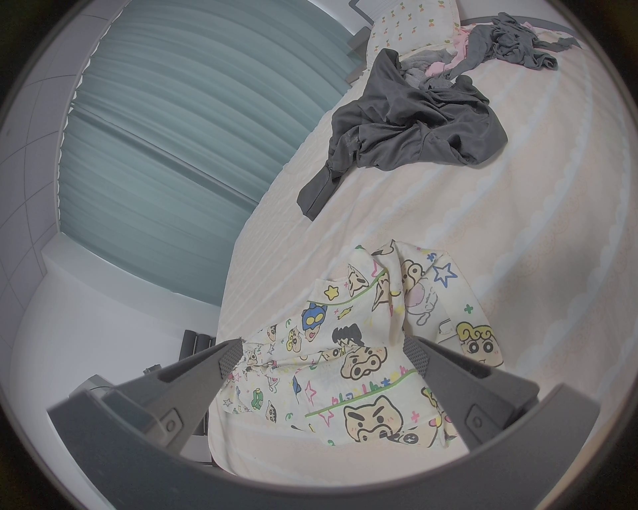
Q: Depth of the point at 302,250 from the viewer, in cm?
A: 39.6
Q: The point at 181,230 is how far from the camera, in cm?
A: 147.0
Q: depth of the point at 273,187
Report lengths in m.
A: 1.080
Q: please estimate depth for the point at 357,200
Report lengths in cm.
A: 30.0
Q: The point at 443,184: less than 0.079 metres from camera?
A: No
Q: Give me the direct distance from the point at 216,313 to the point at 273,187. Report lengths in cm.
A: 201.6
